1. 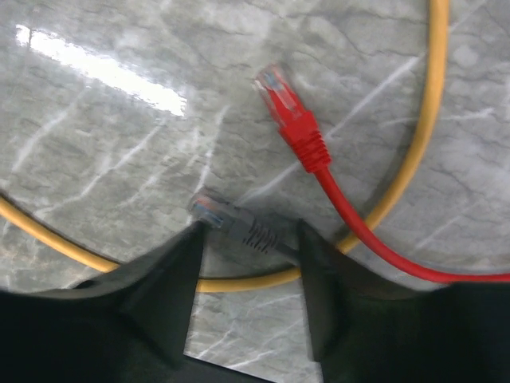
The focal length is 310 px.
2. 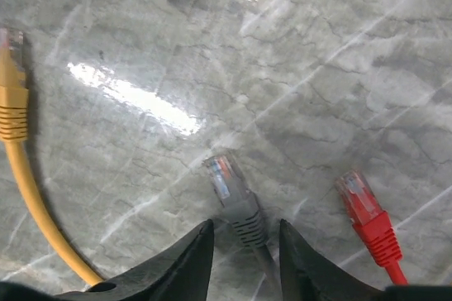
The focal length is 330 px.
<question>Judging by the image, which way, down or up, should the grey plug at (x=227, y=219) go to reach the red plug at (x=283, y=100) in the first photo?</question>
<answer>up</answer>
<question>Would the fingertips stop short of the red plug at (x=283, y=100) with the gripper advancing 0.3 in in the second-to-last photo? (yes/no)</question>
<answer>yes</answer>
